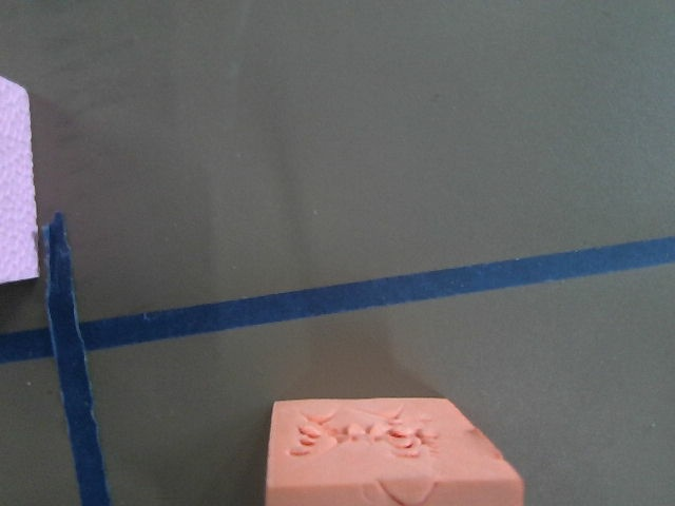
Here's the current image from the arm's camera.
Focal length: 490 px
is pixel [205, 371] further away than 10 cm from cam Yes
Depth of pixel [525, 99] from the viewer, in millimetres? 174 mm
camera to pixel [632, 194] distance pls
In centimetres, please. 18.0 cm
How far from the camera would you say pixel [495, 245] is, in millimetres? 176 mm
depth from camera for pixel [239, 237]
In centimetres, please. 16.7 cm
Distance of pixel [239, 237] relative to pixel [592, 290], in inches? 5.1 in
